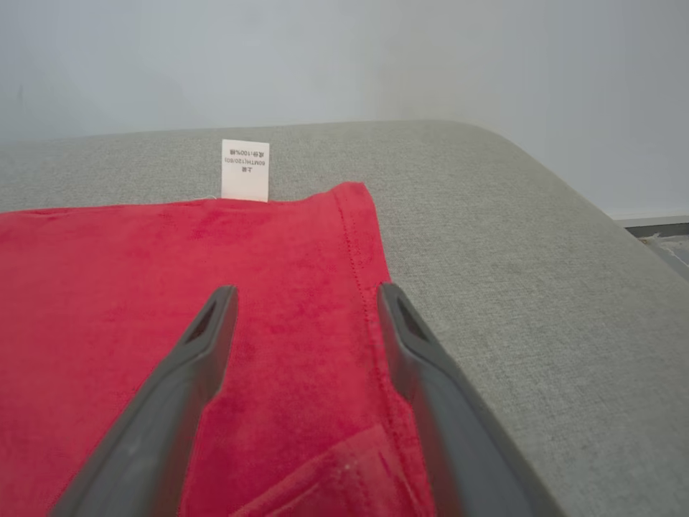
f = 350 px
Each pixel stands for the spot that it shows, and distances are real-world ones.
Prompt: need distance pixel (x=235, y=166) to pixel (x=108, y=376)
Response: 12 centimeters

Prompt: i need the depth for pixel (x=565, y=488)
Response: 11 centimeters

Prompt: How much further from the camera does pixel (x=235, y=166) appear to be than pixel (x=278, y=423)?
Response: 7 centimeters

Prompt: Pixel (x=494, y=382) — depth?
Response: 14 centimeters

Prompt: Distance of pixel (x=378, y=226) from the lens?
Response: 20 centimeters

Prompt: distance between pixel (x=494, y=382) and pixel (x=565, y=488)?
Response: 4 centimeters

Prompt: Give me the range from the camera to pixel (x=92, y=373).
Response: 12 centimeters

